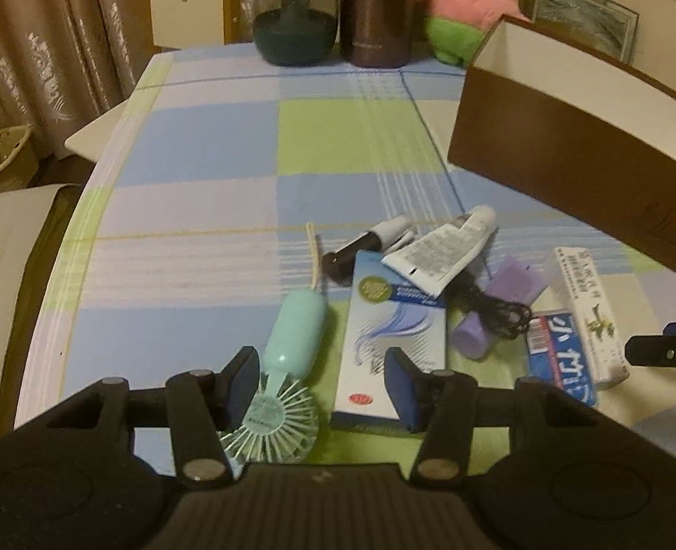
- the mint hand fan located at column 288, row 347 range from camera: 244 millimeters
- depth at the brown canister located at column 376, row 4: 450 millimeters
- the purple case located at column 517, row 280–the mint hand fan located at column 288, row 347 distance: 194 millimeters
- measured depth of the white tube located at column 446, row 248: 293 millimeters
- the checked tablecloth located at column 205, row 149 or the purple case located at column 517, row 280 farther away: the checked tablecloth
